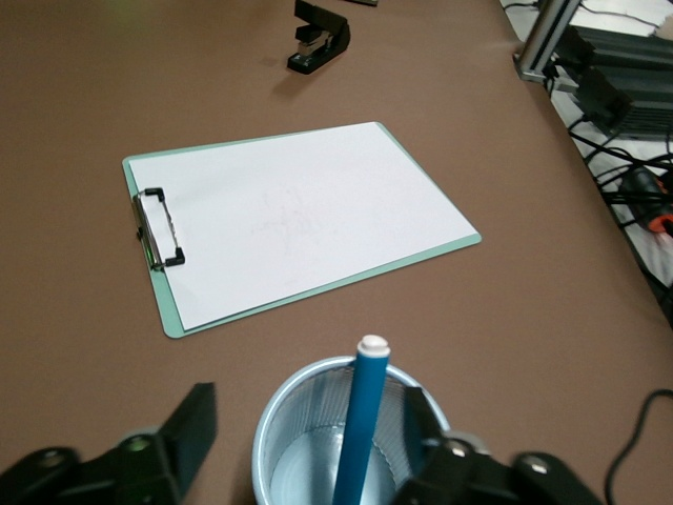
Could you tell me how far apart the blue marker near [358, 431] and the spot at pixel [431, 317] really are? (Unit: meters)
0.172

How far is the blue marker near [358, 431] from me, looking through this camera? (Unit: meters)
0.191

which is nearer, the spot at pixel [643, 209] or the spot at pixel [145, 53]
spot at pixel [643, 209]

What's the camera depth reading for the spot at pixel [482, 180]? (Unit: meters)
0.487

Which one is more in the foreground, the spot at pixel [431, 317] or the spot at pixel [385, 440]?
spot at pixel [385, 440]

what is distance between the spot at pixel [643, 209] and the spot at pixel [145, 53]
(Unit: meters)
0.679

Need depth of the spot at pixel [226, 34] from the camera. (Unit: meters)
0.637

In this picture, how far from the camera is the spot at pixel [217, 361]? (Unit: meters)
0.292

